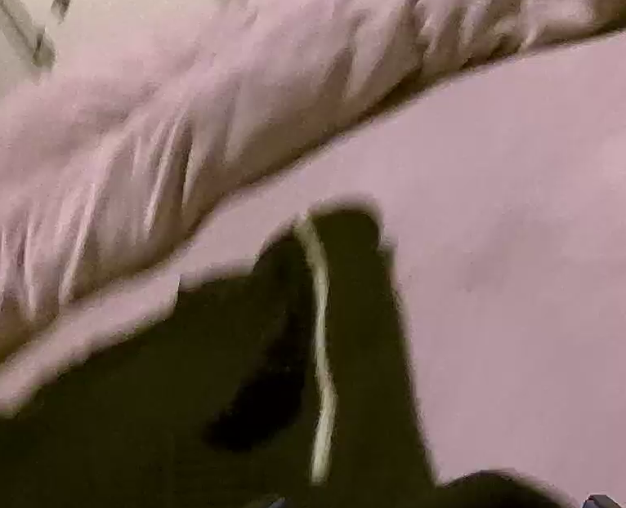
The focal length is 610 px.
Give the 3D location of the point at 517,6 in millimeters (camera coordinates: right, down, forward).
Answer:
(195, -262, 567)

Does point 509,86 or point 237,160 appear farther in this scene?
point 237,160

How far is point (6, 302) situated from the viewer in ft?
2.312

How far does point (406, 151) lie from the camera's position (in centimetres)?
52.2

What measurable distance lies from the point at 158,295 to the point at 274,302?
0.291 metres

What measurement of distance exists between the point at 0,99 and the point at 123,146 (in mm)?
2077

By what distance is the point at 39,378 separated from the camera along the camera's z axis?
62.8 cm

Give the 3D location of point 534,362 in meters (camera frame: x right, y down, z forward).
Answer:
(0.100, 0.048, 0.260)

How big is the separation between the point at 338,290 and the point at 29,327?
0.543m

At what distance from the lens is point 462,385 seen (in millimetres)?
275

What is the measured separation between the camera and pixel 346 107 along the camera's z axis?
633 millimetres

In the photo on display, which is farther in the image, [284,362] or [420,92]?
[420,92]

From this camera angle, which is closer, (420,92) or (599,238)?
(599,238)

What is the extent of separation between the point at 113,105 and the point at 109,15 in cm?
138.0

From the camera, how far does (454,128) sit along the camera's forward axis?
0.507 meters

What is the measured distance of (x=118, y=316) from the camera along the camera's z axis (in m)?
0.619

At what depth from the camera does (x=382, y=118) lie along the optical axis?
61.8cm

